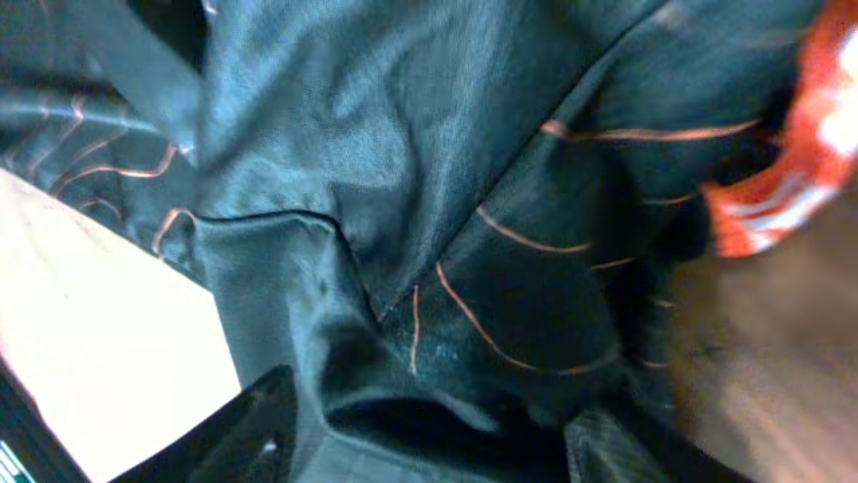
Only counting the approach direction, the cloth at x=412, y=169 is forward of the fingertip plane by 15 mm.
